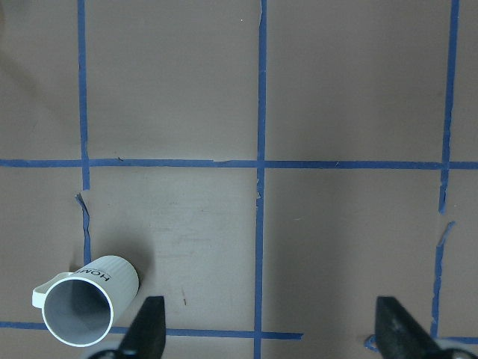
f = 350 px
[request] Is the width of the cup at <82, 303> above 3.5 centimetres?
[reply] Yep.
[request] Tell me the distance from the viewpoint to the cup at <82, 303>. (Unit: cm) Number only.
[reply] 44.8
